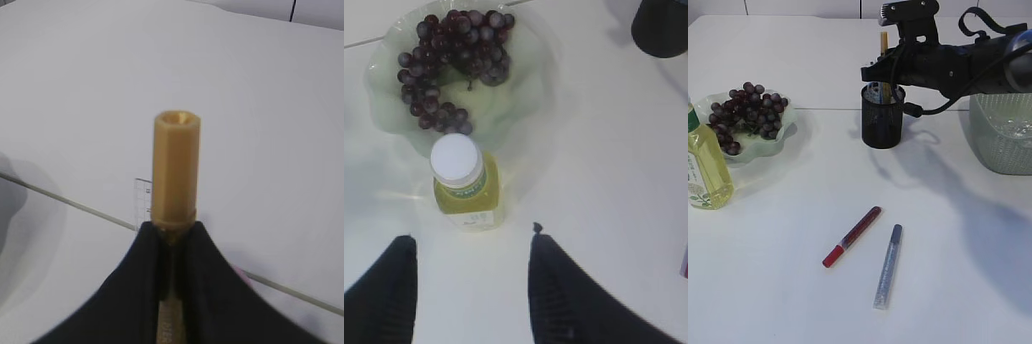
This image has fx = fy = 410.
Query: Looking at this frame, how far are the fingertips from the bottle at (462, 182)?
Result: 199 millimeters
